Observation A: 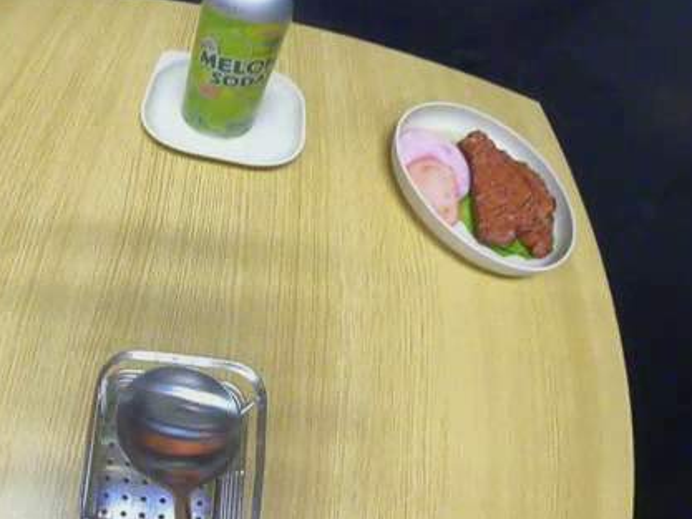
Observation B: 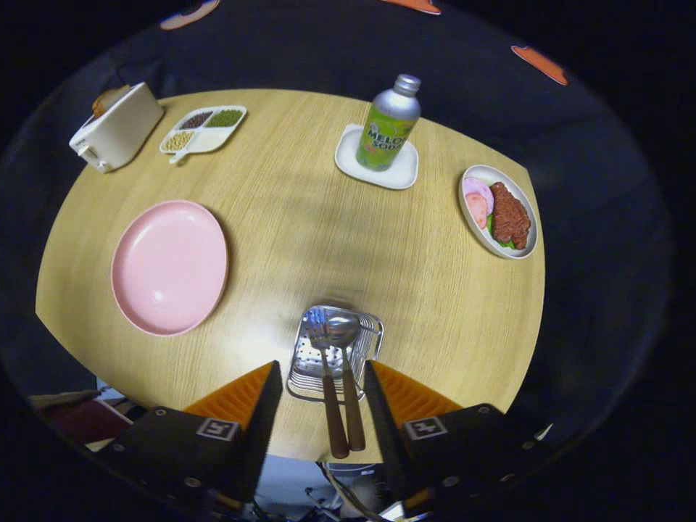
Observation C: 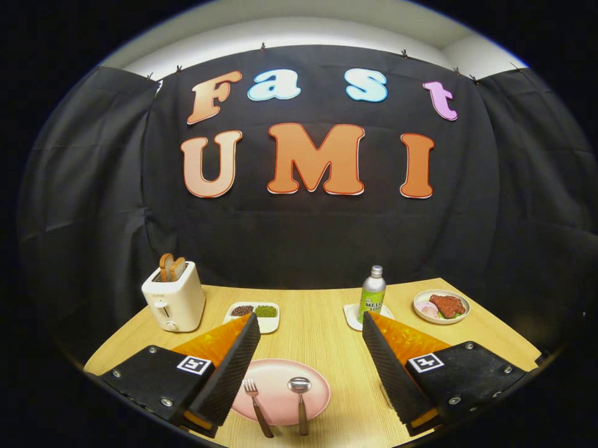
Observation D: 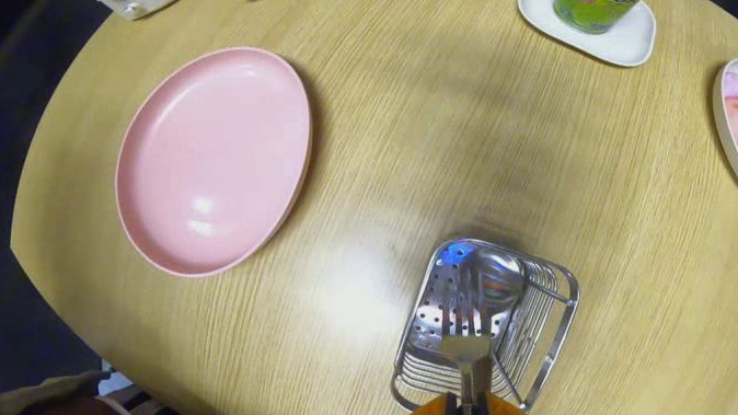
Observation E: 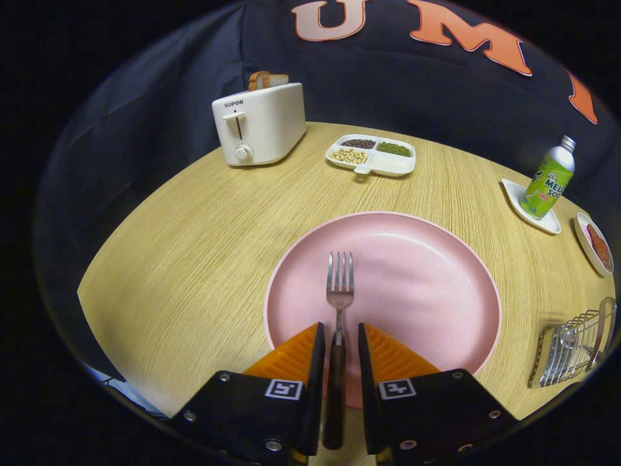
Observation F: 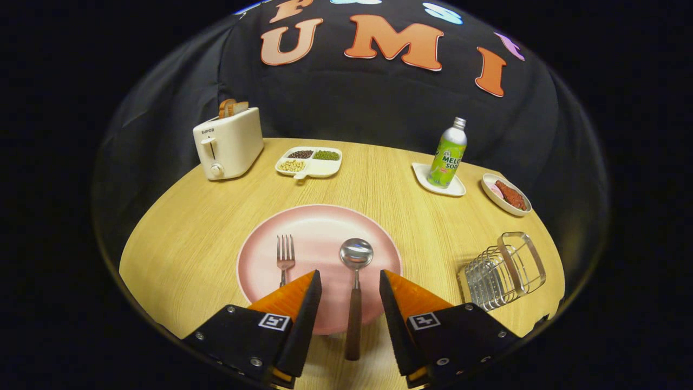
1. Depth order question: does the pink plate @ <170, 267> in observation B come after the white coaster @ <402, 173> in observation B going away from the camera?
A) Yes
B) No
B)
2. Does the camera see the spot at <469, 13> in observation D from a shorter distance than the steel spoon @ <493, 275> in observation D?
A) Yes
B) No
B)
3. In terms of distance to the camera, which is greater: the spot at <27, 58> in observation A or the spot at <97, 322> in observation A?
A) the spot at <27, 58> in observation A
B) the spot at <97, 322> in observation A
A)
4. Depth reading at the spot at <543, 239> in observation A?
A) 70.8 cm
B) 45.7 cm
B)
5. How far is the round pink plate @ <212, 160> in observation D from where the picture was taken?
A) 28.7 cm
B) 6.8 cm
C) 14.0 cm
A)
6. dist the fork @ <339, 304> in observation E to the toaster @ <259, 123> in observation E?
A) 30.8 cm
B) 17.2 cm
A)
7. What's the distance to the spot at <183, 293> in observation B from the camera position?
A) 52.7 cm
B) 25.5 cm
B)
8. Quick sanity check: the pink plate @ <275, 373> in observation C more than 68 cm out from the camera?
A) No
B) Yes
A)
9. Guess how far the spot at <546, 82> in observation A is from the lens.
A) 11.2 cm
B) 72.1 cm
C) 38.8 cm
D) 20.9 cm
B)
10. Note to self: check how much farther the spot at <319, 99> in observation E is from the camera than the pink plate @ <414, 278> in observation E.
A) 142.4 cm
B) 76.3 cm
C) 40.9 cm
C)
